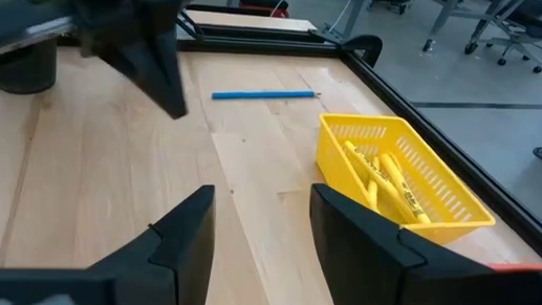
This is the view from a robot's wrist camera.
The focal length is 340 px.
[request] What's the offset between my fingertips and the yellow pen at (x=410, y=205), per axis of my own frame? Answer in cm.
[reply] It needs 16.3 centimetres to the right, 11.7 centimetres down and 18.3 centimetres forward.
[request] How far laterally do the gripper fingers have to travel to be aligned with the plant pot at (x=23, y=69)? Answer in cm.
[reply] It's 23.8 centimetres to the left.
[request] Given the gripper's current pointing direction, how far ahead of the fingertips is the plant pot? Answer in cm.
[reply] Looks like 27.5 centimetres.
